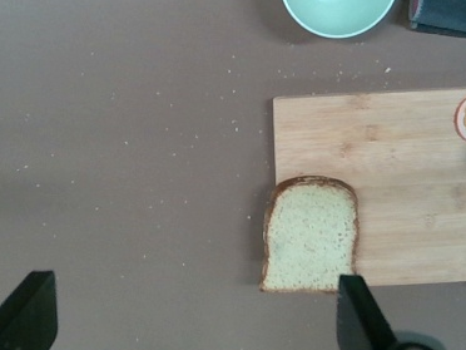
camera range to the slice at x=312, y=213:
553 mm
